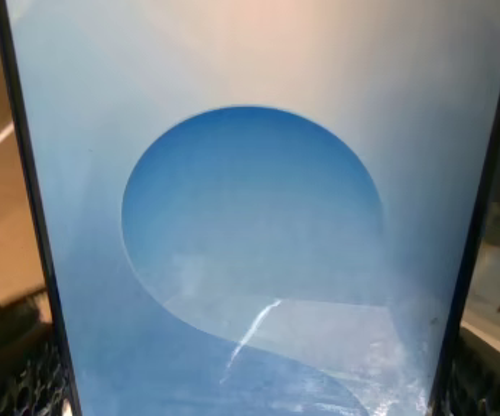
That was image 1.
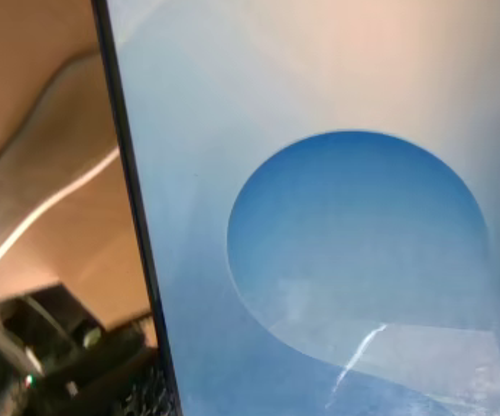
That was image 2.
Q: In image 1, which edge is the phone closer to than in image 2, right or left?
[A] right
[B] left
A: [B]
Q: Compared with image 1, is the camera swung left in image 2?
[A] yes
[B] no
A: [A]
